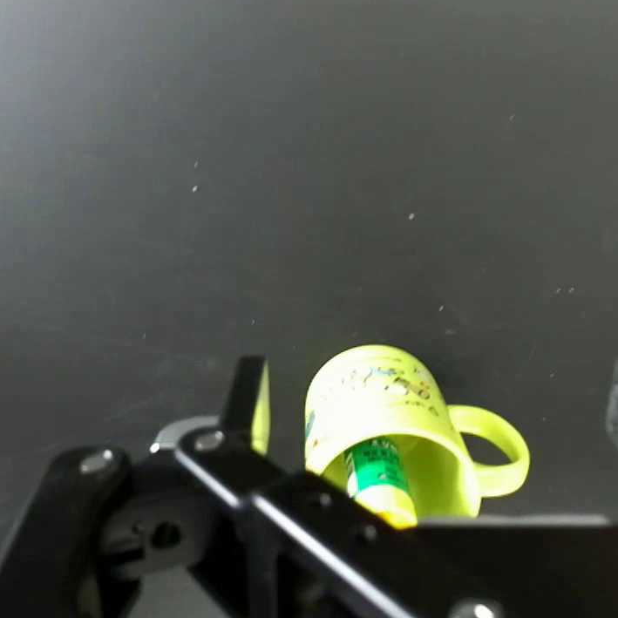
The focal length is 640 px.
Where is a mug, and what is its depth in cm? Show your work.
Pixel: (372, 398)
Edge pixels: (309, 385), (510, 493)
Size in pixels = √((510 - 309)² + (493 - 385)²) = 228 px
Real size ≈ 12.3 cm
Depth = focal length · real size / size in pixels = 640 · 12.3 / 228 = 34.5 cm
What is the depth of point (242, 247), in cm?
36.4
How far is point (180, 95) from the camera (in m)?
0.334
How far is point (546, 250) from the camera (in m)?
0.372
